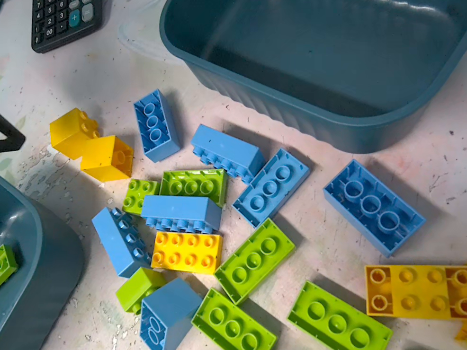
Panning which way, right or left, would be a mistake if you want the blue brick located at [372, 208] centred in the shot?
left
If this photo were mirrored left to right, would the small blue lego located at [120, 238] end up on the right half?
yes
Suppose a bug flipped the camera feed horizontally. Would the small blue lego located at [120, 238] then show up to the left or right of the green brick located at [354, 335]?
right
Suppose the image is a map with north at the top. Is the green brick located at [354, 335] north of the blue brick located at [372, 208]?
no
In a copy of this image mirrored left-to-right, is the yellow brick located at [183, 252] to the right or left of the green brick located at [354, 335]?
right
